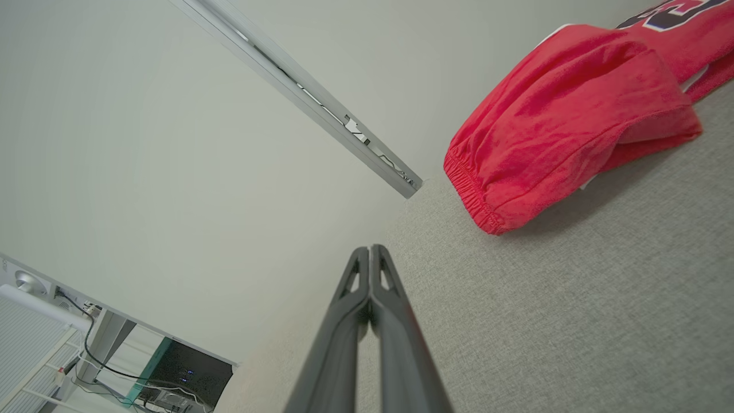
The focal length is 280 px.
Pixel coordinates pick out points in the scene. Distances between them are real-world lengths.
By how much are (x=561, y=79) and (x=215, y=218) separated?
2.744ft

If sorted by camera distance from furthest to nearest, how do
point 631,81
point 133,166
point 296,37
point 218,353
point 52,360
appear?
1. point 52,360
2. point 218,353
3. point 133,166
4. point 296,37
5. point 631,81

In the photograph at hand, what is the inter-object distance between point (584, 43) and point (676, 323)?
0.19 m

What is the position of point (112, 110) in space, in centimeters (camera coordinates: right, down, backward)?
(-60.6, -28.3, -64.9)

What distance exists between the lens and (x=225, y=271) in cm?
90.3

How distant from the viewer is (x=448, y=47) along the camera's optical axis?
1.968 feet

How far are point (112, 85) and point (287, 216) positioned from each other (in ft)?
1.63

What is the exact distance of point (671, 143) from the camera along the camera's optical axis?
17.0 cm

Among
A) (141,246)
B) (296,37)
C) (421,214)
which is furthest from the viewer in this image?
(141,246)

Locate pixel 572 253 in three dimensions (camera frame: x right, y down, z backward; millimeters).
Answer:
(137, 16, -185)

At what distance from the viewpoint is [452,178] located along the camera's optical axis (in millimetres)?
257

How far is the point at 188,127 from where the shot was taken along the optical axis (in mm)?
674

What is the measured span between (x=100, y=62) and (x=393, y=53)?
2.125 ft

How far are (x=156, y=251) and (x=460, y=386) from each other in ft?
3.20

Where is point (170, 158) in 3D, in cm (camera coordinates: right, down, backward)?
(-50.2, -18.4, -71.1)

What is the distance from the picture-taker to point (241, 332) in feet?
3.46

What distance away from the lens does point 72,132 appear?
0.67 meters

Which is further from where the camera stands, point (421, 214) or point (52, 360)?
point (52, 360)

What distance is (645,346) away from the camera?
0.434ft

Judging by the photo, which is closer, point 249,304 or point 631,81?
point 631,81

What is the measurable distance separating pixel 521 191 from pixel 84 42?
0.90m

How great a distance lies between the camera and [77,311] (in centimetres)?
119.0

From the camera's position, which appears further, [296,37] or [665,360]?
[296,37]
